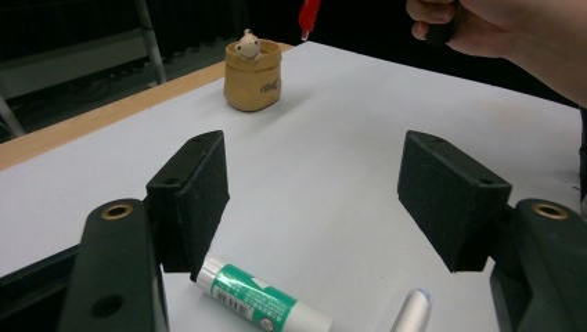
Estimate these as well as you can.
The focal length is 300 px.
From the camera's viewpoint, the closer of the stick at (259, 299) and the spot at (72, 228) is the stick at (259, 299).
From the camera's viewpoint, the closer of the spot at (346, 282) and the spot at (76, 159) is the spot at (346, 282).
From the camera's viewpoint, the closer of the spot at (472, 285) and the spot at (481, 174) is the spot at (481, 174).
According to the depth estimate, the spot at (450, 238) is 0.086m from the camera.
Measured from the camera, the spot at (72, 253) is 0.066m away.
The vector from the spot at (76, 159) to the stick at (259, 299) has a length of 0.279m.
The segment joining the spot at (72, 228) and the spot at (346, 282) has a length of 0.240m.
